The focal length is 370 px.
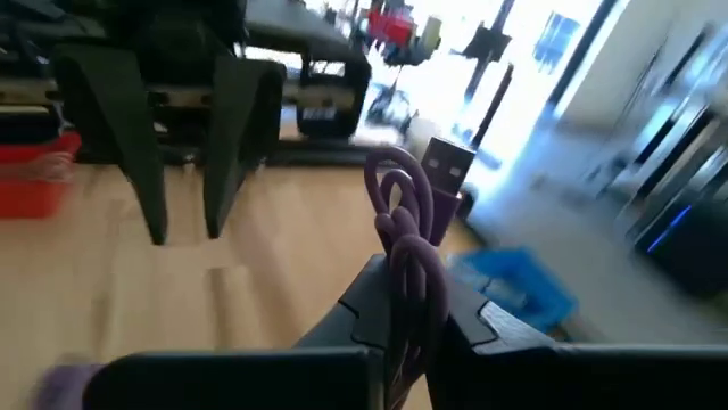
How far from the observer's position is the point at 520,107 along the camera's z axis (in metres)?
4.224

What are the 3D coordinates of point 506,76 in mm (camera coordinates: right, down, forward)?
(1159, -1098, 3134)

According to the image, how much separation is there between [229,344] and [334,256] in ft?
0.599

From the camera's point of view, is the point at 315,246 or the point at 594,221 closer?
the point at 315,246

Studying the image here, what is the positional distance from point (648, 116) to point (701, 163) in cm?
83.7

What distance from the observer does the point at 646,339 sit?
1.923 metres

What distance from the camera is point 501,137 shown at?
395.8 cm

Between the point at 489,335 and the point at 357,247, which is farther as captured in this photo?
the point at 357,247

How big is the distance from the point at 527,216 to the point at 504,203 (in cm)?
18.9

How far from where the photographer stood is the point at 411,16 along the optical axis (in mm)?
2305

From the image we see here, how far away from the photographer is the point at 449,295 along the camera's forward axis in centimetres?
7.8

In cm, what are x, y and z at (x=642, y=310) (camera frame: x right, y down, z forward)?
(157.9, 61.1, 212.4)

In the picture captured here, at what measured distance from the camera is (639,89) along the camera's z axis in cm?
359.6

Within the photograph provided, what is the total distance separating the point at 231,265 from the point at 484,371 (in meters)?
0.433

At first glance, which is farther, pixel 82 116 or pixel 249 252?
pixel 249 252

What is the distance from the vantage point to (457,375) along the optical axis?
6.4cm

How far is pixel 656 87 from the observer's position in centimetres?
340.8
